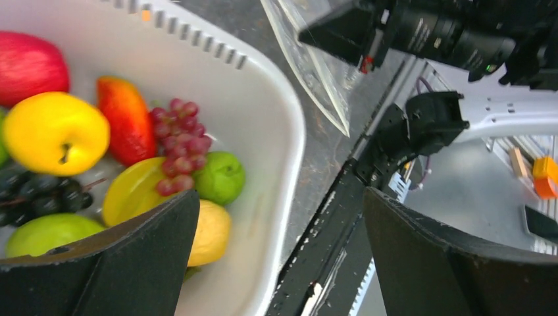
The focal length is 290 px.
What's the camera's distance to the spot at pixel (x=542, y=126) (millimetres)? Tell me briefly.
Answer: The distance from the camera to the spot at pixel (x=542, y=126) is 399 millimetres.
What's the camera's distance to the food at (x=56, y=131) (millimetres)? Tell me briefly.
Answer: The distance from the camera to the food at (x=56, y=131) is 245 millimetres.
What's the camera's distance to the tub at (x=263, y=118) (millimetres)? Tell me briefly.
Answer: The distance from the camera to the tub at (x=263, y=118) is 313 millimetres.
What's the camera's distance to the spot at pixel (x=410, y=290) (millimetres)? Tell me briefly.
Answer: The distance from the camera to the spot at pixel (x=410, y=290) is 93 millimetres.
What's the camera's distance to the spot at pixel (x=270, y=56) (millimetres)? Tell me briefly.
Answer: The distance from the camera to the spot at pixel (x=270, y=56) is 484 millimetres.
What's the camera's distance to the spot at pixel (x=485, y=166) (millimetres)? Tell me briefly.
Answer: The distance from the camera to the spot at pixel (x=485, y=166) is 672 millimetres.
